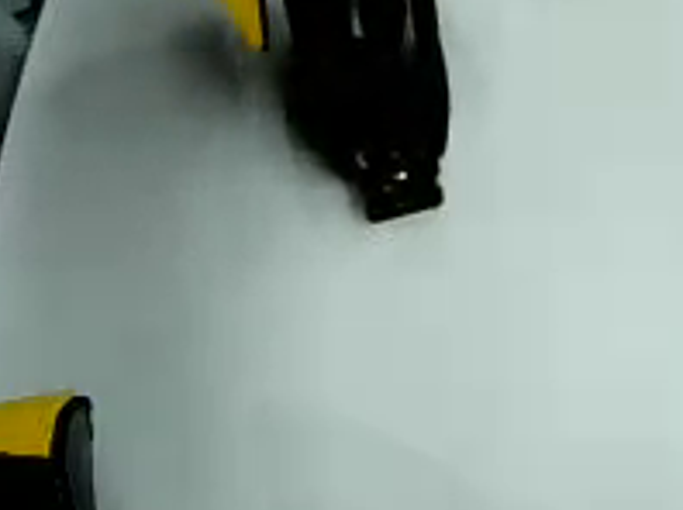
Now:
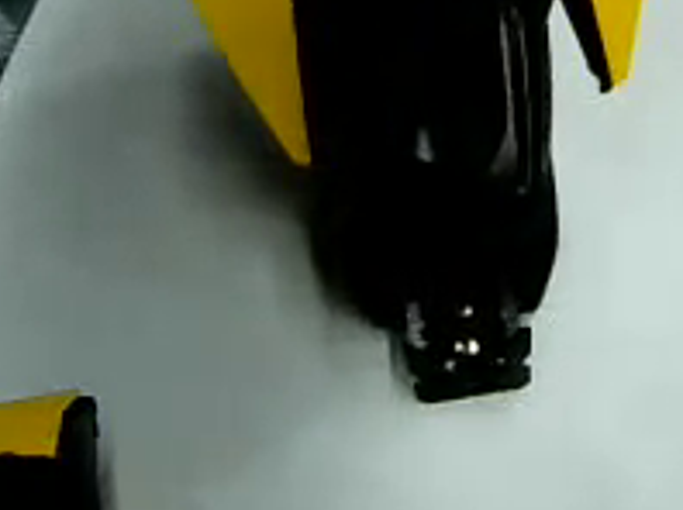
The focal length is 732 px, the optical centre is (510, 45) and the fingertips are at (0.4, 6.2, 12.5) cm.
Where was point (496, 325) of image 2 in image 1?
[416, 161]
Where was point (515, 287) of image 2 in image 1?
[426, 138]
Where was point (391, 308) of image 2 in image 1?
[342, 155]
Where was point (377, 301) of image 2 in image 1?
[332, 153]
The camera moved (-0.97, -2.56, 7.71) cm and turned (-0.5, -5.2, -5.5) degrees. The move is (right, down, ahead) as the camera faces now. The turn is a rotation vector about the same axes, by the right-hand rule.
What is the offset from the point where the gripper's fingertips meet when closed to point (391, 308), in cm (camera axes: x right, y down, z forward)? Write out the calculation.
Match in image 1: (342, 155)
Lens distortion: significant, but it mostly cancels in the depth
Without the rotation = (342, 155) rotated by (0.5, 5.2, 5.5) degrees = (402, 134)
Shift in y = 134 - 308 = -174 px
Pixels from centre = 134 - 45 = 89 px
Depth = (focal length · move down - pixels from centre · move ahead) / shift = (732 · (-2.56) - 89 · 7.71) / (-174) = (-1873.92 - 686.19) / (-174) = -2560.11 / (-174) = 14.7 cm
Right of the camera ≈ -2.5 cm
Down from the camera ≈ 5.6 cm
From the fingertips = (right, down, depth) - fingertips = (-2.5, 5.6, 14.7) - (0.4, 6.2, 12.5) = (-2.9, -0.6, 2.2) cm
Between the fingers? no
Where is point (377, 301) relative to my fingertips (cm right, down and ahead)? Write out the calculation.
Match in image 1: (332, 153)
Lens distortion: significant, but it mostly cancels in the depth
Without the rotation = (332, 153) rotated by (0.5, 5.2, 5.5) degrees = (392, 131)
Shift in y = 131 - 301 = -170 px
Pixels from centre = 131 - 45 = 86 px
Depth = (focal length · move down - pixels from centre · move ahead) / shift = (732 · (-2.56) - 86 · 7.71) / (-170) = (-1873.92 - 663.06) / (-170) = -2536.98 / (-170) = 14.9 cm
Right of the camera ≈ -2.9 cm
Down from the camera ≈ 5.5 cm
From the fingertips = (right, down, depth) - fingertips = (-2.9, 5.5, 14.9) - (0.4, 6.2, 12.5) = (-3.3, -0.7, 2.4) cm
Between the fingers? no
